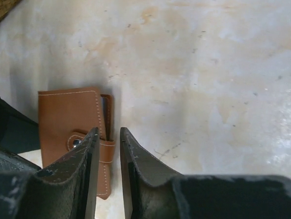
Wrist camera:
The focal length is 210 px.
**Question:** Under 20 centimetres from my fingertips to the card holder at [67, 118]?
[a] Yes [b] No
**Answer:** [a]

